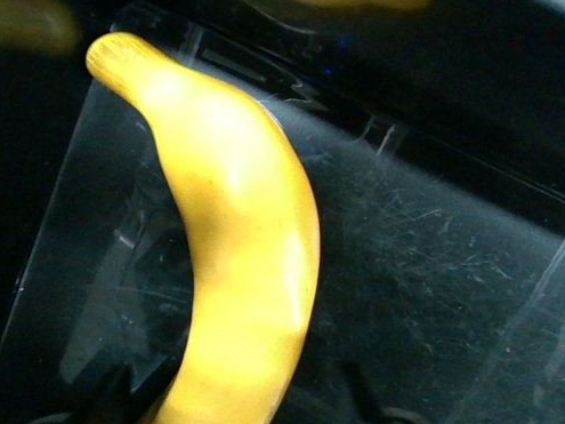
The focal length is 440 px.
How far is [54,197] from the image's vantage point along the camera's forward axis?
150mm

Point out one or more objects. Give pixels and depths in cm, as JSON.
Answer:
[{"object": "banana", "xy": [237, 278], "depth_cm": 10.9}]

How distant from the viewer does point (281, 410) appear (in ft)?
0.544

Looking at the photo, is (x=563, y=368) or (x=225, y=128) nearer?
(x=225, y=128)

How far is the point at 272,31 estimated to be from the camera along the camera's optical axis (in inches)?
4.46

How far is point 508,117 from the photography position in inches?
3.96

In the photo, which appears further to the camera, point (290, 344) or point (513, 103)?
point (290, 344)

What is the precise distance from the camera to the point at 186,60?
0.140m

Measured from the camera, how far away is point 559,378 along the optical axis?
0.527ft

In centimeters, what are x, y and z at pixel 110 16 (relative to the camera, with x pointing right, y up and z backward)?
(-5.4, 6.1, -13.5)

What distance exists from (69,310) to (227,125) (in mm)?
101

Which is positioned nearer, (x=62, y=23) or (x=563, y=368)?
(x=62, y=23)

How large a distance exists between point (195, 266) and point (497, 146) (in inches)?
3.57

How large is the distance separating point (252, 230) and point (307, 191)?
17 millimetres

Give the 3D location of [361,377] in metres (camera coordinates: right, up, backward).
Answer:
(0.025, -0.052, -0.140)

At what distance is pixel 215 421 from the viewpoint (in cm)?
11.8

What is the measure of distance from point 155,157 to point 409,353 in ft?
0.369

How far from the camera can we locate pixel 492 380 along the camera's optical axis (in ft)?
0.529
